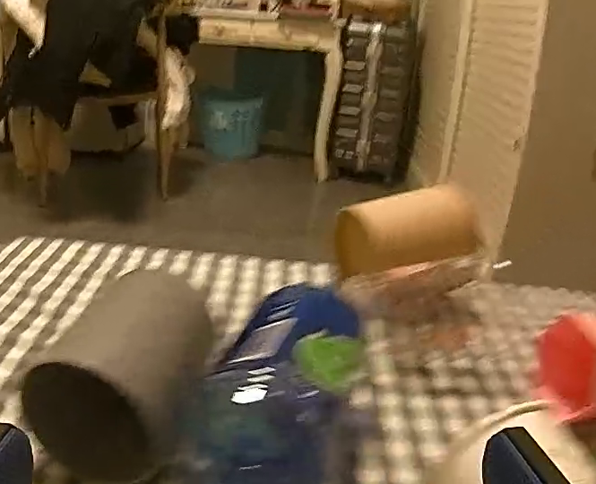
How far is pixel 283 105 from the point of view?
8.549 ft

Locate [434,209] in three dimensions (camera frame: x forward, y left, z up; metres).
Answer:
(0.399, -0.100, 0.025)

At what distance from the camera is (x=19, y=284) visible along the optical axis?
377 mm

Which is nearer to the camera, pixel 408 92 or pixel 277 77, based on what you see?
pixel 408 92

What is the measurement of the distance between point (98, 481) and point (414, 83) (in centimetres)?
253.3

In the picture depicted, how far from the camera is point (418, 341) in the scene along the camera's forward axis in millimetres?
319

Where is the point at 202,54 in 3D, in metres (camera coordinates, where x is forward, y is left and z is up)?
(2.572, 0.456, 0.923)

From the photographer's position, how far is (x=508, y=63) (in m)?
1.416

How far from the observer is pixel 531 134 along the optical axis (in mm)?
1206

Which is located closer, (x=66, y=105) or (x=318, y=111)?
(x=66, y=105)

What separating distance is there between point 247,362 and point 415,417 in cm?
12.9

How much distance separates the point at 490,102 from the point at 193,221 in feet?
3.455

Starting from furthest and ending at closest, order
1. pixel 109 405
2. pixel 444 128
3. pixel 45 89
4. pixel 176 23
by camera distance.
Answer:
1. pixel 444 128
2. pixel 176 23
3. pixel 45 89
4. pixel 109 405

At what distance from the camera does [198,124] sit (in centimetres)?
261.4

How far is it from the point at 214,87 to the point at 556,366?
2515 millimetres

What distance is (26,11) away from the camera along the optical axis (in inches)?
58.56

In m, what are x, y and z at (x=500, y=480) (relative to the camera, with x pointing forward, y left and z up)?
(0.100, -0.042, -0.048)

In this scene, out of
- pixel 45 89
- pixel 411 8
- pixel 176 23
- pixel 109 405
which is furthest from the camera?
pixel 411 8

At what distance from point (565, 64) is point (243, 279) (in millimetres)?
1071

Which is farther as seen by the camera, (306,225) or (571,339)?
(306,225)

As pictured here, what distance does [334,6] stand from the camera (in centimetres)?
230.9

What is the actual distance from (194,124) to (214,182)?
51.5 cm

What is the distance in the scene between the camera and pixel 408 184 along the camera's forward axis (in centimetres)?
247.8
